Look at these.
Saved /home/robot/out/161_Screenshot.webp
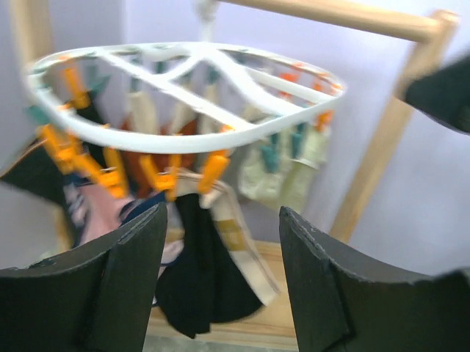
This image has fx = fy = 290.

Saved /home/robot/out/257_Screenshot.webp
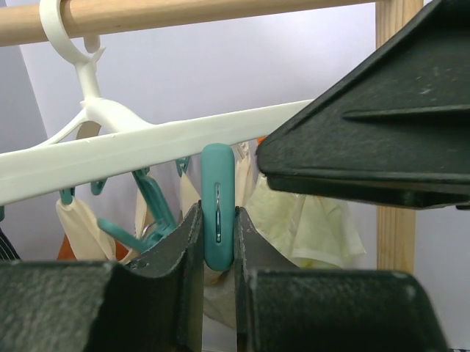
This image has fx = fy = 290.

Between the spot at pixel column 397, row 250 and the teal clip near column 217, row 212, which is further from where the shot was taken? The spot at pixel column 397, row 250.
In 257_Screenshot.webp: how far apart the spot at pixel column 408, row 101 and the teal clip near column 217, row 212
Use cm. 8.3cm.
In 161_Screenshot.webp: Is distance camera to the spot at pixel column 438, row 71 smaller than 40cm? Yes.
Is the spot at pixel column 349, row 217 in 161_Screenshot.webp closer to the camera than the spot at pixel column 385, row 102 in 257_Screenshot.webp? No.
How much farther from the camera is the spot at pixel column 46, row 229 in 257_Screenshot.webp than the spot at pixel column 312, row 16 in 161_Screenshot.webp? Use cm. 21.6cm.
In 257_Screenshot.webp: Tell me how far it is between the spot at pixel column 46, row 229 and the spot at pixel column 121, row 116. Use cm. 48.6cm.
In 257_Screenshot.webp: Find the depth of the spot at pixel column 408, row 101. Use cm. 9.1cm.
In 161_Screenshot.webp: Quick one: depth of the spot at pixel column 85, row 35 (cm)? 56.5cm.
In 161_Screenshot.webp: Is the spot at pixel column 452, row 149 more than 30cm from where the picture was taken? Yes.
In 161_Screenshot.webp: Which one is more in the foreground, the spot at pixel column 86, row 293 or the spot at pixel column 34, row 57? The spot at pixel column 86, row 293.
